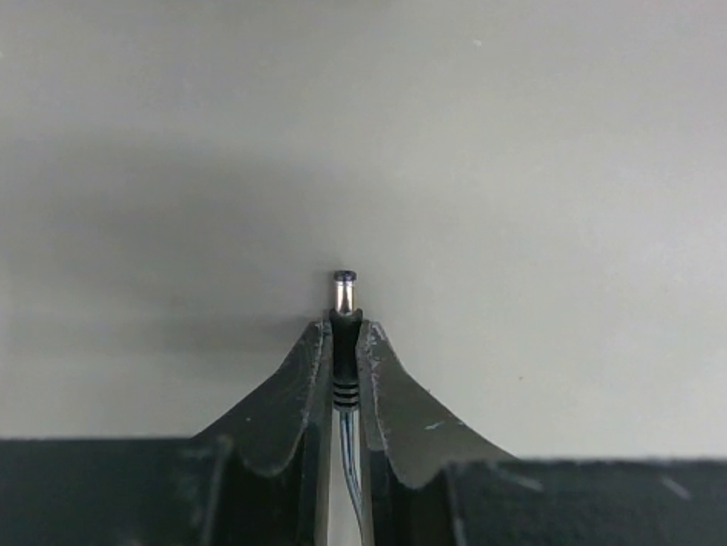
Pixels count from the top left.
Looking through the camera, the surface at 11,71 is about 4.9 inches away.
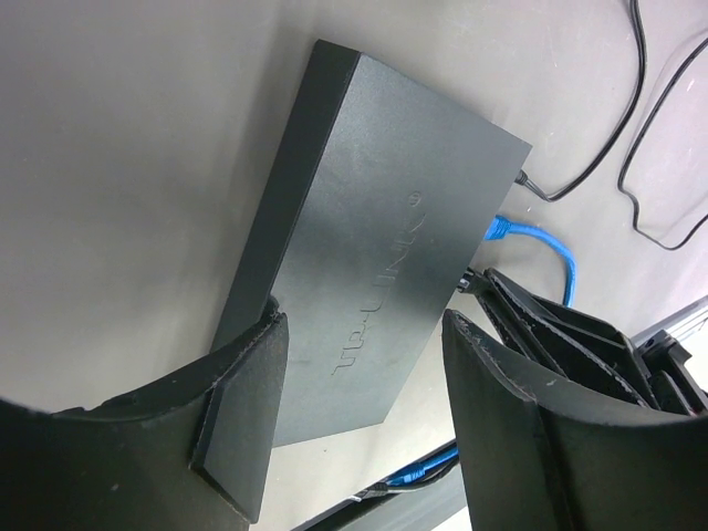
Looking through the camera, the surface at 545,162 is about 9.5 inches away.
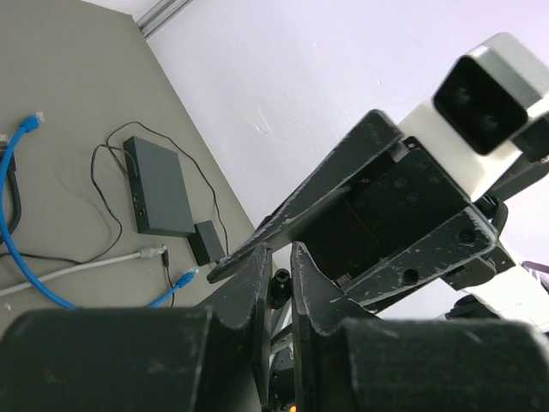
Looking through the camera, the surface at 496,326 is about 1.3 inches away.
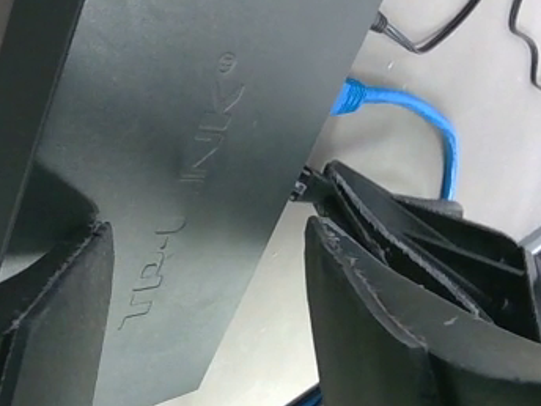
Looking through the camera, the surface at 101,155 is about 5.4 inches away.
